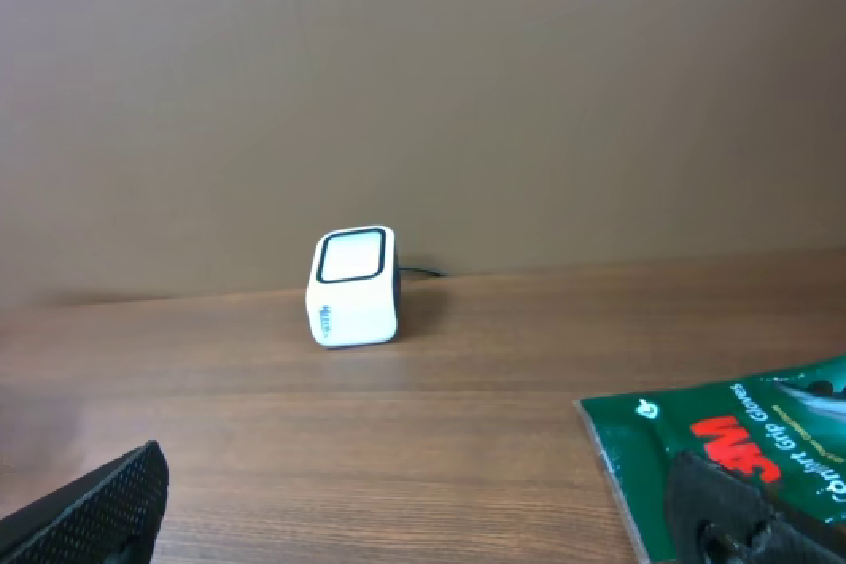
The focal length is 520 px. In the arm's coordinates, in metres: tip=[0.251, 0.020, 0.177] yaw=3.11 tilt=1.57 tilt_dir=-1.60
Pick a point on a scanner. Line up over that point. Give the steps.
Scanner: pixel (350, 286)
Spot straight below the gripper: below the picture
Gap right in the picture ≈ -0.088 m
Gap up in the picture ≈ 0.392 m
Picture right, in the arm's axes = (cos(yaw), sin(yaw)) = (cos(3.11), sin(3.11)) = (-1.000, 0.032)
Picture up, in the arm's axes = (-sin(yaw), cos(yaw)) = (-0.032, -1.000)
Move = gap right × picture right + gap up × picture up = -0.088 × (-1.000, 0.032) + 0.392 × (-0.032, -1.000) = (0.075, -0.395) m
Target = tip + move = (0.251, 0.020) + (0.075, -0.395) = (0.326, -0.375) m
Length of the move = √(0.075² + (-0.395)²) = 0.402 m
Lined up before moving (within 0.02 m)? 0.402 ≥ 0.02, so no
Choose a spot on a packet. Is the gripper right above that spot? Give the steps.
Packet: pixel (773, 437)
Spot straight below the gripper: below the picture
Gap right in the picture ≈ 0.193 m
Gap up in the picture ≈ 0.175 m
Picture right, in the arm's axes = (cos(yaw), sin(yaw)) = (cos(3.11), sin(3.11)) = (-1.000, 0.032)
Picture up, in the arm's axes = (-sin(yaw), cos(yaw)) = (-0.032, -1.000)
Move = gap right × picture right + gap up × picture up = 0.193 × (-1.000, 0.032) + 0.175 × (-0.032, -1.000) = (-0.199, -0.169) m
Target = tip + move = (0.251, 0.020) + (-0.199, -0.169) = (0.052, -0.149) m
Length of the move = √((-0.199)² + (-0.169)²) = 0.261 m
Lined up (within 0.02 m)? 0.261 ≥ 0.02, so no
